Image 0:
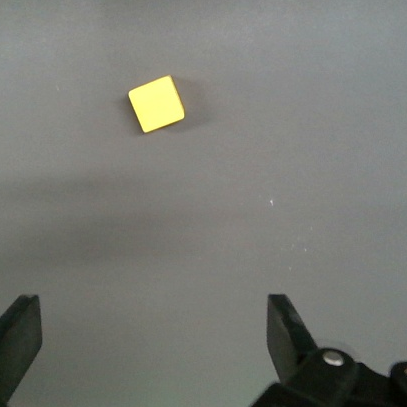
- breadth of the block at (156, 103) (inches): 2.1
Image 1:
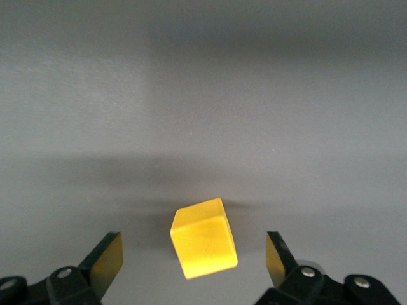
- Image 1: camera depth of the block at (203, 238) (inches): 8.2
